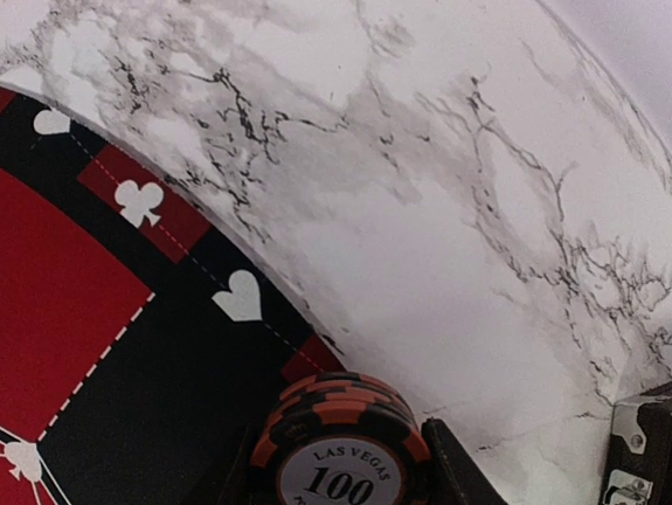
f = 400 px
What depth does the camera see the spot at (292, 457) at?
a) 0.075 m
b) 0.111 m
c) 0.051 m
a
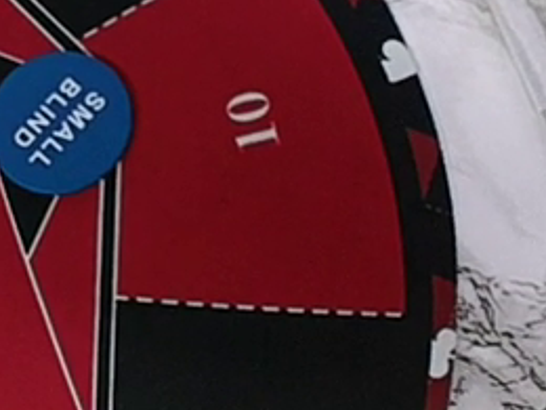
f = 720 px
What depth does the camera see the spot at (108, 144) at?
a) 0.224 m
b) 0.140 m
a
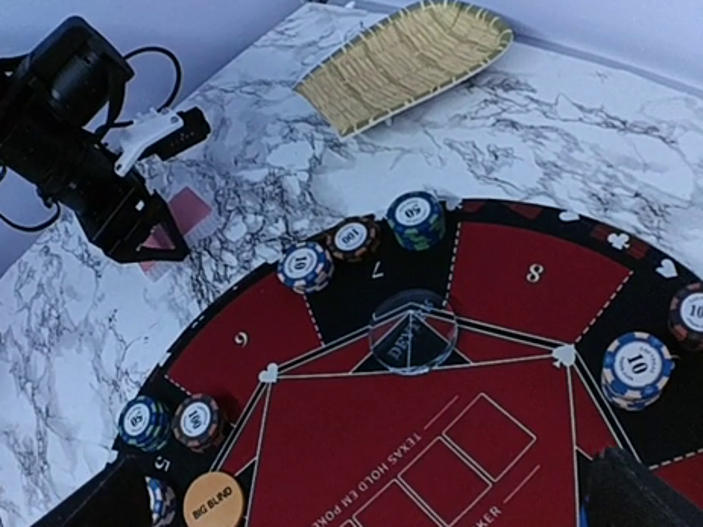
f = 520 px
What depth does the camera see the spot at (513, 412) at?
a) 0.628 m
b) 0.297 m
b
